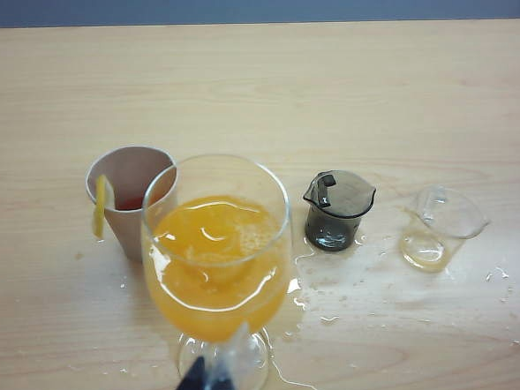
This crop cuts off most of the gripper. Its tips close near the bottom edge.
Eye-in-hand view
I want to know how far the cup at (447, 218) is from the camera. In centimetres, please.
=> ~42.8 cm.
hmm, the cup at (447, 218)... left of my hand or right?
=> Right.
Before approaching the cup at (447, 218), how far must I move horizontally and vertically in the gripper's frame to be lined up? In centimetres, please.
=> 21.8 cm right, 13.3 cm down.
